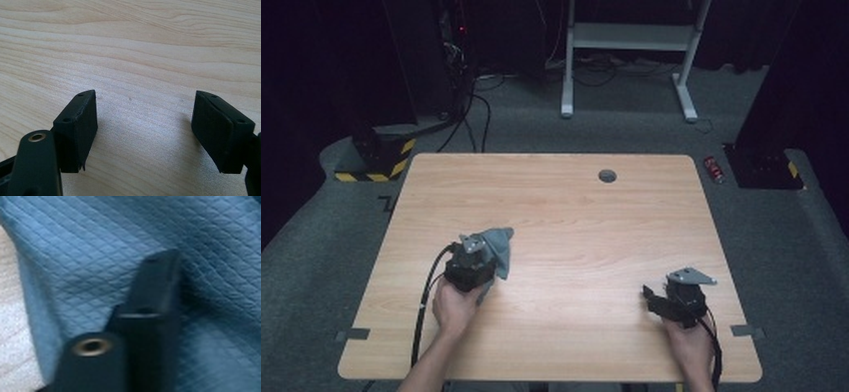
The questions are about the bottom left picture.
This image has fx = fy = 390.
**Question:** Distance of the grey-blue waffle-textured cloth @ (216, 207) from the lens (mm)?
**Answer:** 91

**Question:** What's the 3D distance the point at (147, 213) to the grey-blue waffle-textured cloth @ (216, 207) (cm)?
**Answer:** 1.8

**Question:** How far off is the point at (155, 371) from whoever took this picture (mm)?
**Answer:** 74

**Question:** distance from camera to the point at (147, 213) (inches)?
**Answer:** 3.9

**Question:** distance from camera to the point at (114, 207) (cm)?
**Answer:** 10.3

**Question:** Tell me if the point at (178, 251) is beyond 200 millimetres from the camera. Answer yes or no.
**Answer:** No.

